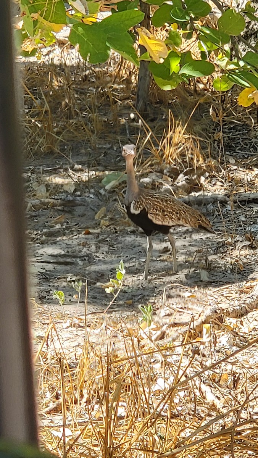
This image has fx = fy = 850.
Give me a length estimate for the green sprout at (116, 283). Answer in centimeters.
18.0 centimeters.
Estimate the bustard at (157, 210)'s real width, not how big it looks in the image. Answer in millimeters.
163 millimeters.
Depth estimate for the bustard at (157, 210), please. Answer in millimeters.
3085 millimeters.
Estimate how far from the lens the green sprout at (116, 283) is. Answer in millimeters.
2639 millimeters.
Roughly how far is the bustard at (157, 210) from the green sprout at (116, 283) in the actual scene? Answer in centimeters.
52.3 centimeters.
